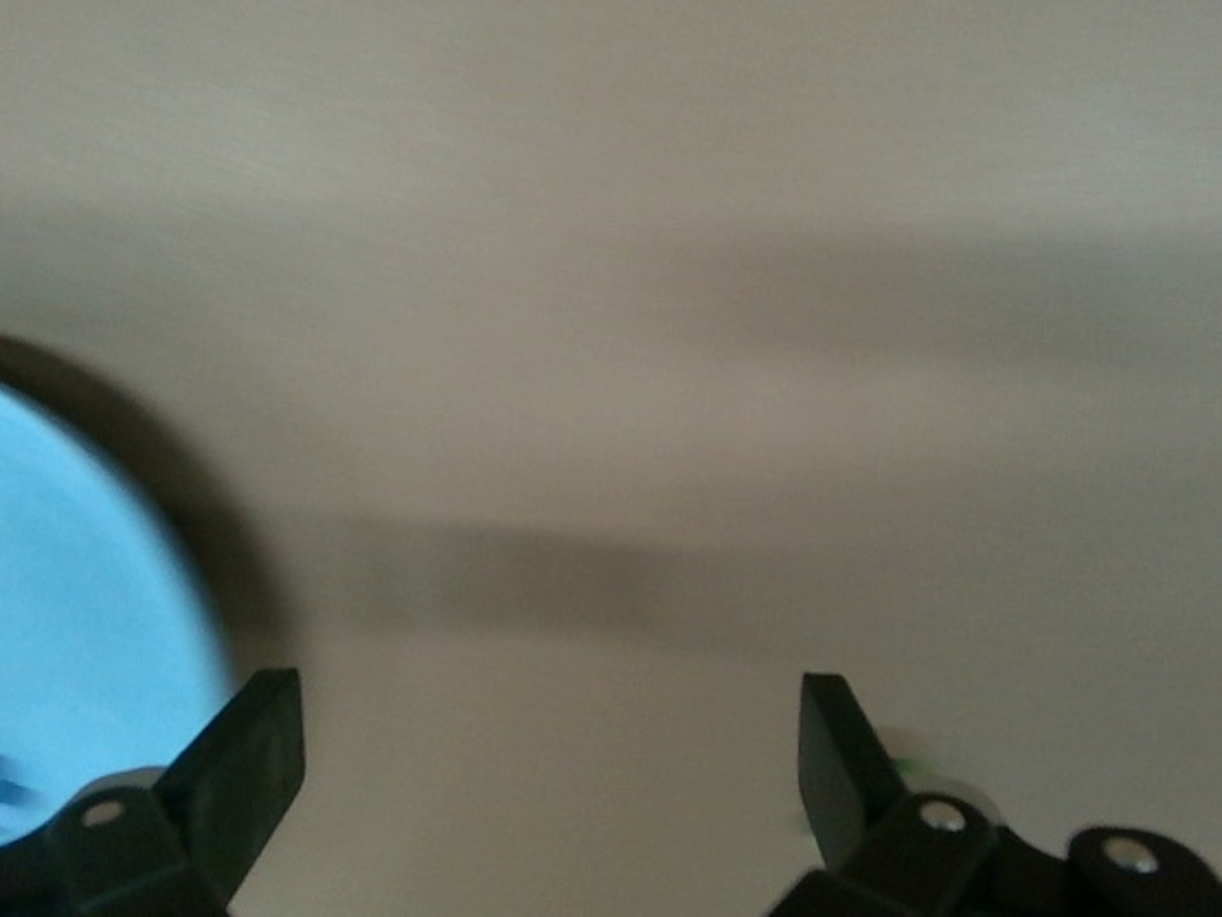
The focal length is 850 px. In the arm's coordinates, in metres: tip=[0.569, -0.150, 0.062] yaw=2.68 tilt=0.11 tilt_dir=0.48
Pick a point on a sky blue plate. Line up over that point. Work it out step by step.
Sky blue plate: at (58, 652)
Going straight down, the gripper lands at: (581, 585)
Offset right in the picture ≈ -0.150 m
Offset up in the picture ≈ -0.020 m
Picture right, in the arm's axes = (cos(yaw), sin(yaw)) = (cos(2.68), sin(2.68)) = (-0.895, 0.445)
Picture up, in the arm's axes = (-sin(yaw), cos(yaw)) = (-0.445, -0.895)
Move = offset right × picture right + offset up × picture up = -0.150 × (-0.895, 0.445) + (-0.020) × (-0.445, -0.895) = (0.143, -0.049) m
New position = tip + move = (0.569, -0.150) + (0.143, -0.049) = (0.712, -0.199) m
Length of the move = √(0.143² + (-0.049)²) = 0.151 m
Lined up before the move (within 0.02 m)? 0.151 ≥ 0.02, so no
